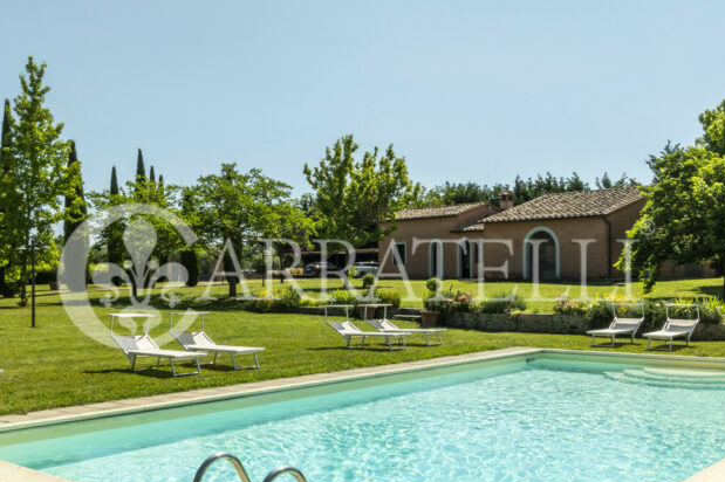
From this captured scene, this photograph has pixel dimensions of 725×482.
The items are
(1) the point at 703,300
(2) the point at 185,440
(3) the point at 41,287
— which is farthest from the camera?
(3) the point at 41,287

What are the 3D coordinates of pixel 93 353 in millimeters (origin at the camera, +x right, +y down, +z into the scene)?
(-5501, 2317, 14545)

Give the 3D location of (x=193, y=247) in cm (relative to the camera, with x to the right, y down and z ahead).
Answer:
(-759, 33, 3250)

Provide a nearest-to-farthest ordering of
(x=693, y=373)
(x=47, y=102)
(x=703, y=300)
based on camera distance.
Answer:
(x=693, y=373) < (x=703, y=300) < (x=47, y=102)

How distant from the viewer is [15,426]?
7505 millimetres

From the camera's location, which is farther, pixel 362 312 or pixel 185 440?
pixel 362 312

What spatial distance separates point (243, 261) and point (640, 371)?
76.8ft

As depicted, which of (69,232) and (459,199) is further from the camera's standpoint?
(459,199)

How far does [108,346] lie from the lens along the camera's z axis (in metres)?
16.1

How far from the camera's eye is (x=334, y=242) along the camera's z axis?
4537 centimetres

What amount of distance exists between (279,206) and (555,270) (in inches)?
592

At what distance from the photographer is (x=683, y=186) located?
22.8 metres

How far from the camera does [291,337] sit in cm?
1824

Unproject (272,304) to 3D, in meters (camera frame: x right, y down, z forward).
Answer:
(-3.28, 2.34, 26.08)

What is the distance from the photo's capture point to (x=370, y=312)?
22110 mm

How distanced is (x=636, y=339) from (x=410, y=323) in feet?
21.6

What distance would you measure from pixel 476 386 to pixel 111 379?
19.9 feet

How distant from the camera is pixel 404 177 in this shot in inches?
1816

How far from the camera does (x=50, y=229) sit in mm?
23922

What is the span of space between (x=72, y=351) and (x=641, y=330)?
13.5 m

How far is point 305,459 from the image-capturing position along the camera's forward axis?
25.1 ft

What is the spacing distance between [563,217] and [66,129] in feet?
79.5
